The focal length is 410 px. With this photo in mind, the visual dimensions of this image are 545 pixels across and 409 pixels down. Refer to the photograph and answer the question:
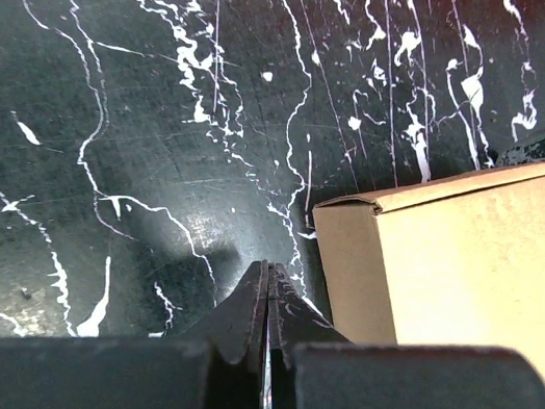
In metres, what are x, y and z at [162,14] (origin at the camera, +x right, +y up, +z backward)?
(-0.046, 0.080, -0.174)

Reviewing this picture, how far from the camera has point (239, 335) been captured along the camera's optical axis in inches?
3.21

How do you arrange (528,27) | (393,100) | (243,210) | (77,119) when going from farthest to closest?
1. (528,27)
2. (393,100)
3. (243,210)
4. (77,119)

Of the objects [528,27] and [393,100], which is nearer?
[393,100]

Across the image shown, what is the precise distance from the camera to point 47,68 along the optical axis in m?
0.158

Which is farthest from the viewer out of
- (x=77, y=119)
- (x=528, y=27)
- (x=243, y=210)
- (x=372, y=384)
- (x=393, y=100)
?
(x=528, y=27)

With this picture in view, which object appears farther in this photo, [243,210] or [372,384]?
[243,210]

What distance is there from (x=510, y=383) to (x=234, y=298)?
80 millimetres

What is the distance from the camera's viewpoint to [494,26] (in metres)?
0.235

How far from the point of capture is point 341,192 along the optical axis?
0.199m

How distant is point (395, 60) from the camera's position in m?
0.212

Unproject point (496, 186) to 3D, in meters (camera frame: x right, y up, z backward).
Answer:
(0.091, 0.007, -0.164)

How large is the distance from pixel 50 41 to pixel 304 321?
0.482 ft

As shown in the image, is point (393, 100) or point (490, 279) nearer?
point (490, 279)

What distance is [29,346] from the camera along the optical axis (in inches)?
1.32

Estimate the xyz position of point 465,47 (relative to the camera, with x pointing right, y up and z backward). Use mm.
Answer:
(107, 87, -227)

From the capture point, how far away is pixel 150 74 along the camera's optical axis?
171 millimetres

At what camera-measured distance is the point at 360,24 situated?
205 millimetres

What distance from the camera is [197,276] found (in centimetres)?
17.5

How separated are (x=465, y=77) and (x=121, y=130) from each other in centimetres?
18.4

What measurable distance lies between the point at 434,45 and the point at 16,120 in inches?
8.00

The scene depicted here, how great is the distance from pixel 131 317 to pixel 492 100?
0.223 metres

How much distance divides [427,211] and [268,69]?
0.096m
